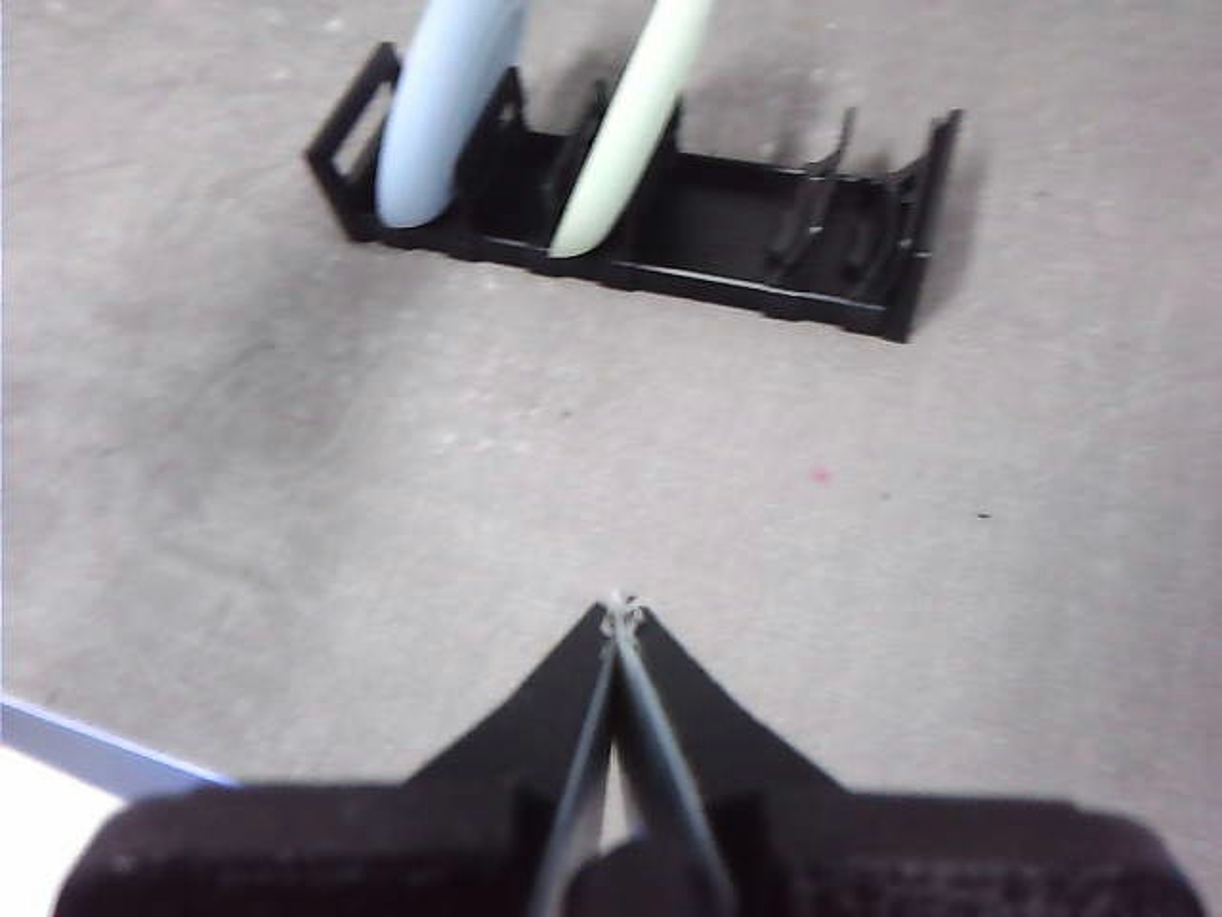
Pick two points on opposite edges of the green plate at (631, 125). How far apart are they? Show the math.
True size ≈ 3.2 cm
Opposite edges: (606, 116), (660, 141)
Apparent size = sqrt((660 - 606)^2 + (141 - 116)^2) = 60 px
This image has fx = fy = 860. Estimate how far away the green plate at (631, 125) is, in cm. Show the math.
Distance = focal length * true size / apparent size = 860 * 3.2 / 60 = 45.9 cm
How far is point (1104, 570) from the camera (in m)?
0.45
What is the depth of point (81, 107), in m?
0.73
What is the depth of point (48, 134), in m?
0.72
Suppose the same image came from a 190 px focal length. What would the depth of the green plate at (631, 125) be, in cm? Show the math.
Distance = focal length * true size / apparent size = 190 * 3.2 / 60 = 10.1 cm
